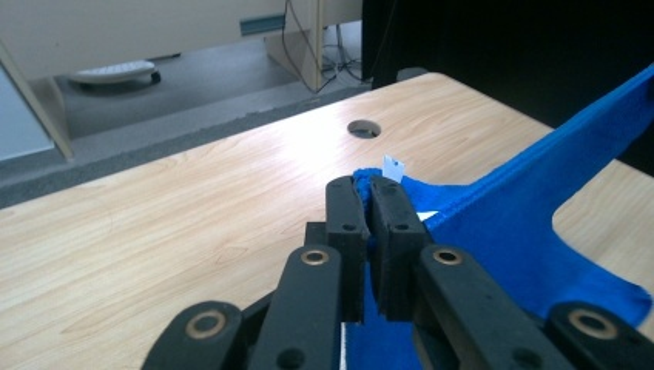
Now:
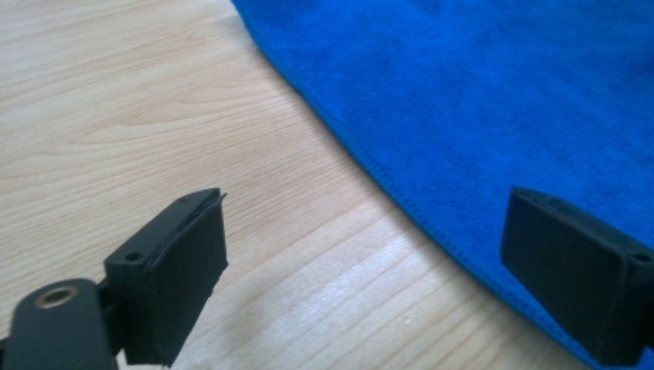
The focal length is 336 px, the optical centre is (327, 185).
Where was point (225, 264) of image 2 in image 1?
out of view
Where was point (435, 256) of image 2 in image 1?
out of view
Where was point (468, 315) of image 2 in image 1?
out of view
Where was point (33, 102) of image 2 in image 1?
[118, 323]
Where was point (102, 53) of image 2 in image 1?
[160, 277]
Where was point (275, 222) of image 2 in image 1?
out of view
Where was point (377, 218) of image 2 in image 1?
out of view
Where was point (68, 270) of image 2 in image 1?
out of view
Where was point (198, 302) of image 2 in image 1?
on the gripper
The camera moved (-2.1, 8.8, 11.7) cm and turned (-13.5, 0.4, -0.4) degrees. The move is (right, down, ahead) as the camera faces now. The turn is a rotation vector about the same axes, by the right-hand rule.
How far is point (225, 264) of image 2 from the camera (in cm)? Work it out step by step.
Same point in image 1: out of view, so can't triangulate
Depth: about 9.5 cm
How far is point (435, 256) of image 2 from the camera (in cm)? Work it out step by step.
Same point in image 1: out of view, so can't triangulate
Depth: about 13.6 cm
